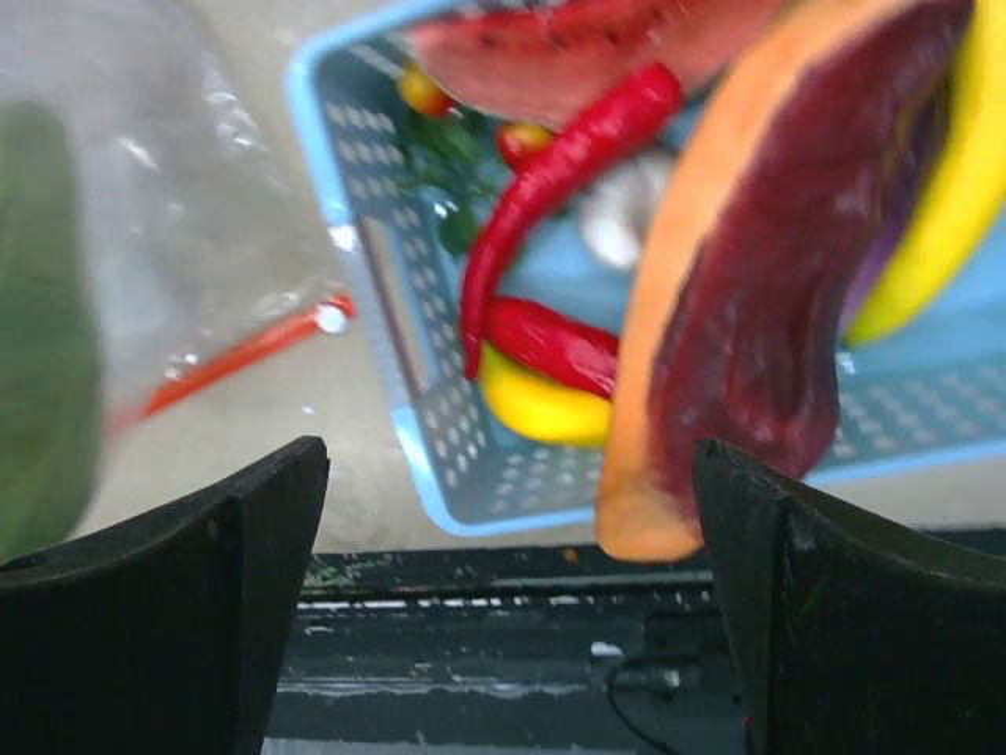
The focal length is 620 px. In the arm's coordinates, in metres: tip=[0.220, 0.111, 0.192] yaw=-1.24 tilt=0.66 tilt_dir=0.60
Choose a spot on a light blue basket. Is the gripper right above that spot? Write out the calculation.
Light blue basket: pixel (923, 394)
Where the gripper would land: (575, 341)
Error right in the image ≈ 0.154 m
Error up in the image ≈ -0.020 m
Image right, in the arm's axes = (cos(yaw), sin(yaw)) = (cos(-1.24), sin(-1.24)) = (0.325, -0.946)
Image up, in the arm's axes = (-sin(yaw), cos(yaw)) = (0.946, 0.325)
Move = error right × image right + error up × image up = 0.154 × (0.325, -0.946) + (-0.020) × (0.946, 0.325) = (0.031, -0.152) m
Goal = tip + move = (0.220, 0.111) + (0.031, -0.152) = (0.251, -0.041) m
Distance to move = √(0.031² + (-0.152)²) = 0.155 m
Lined up (within 0.02 m)? 0.155 ≥ 0.02, so no
